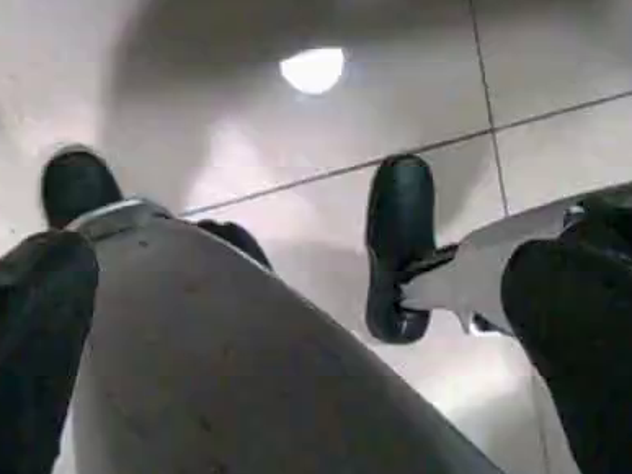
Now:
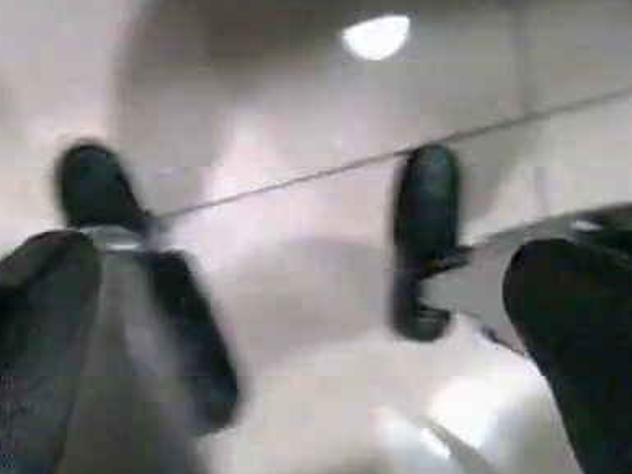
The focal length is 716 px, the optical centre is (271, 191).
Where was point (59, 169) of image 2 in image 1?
[44, 177]
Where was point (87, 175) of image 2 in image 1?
[72, 182]
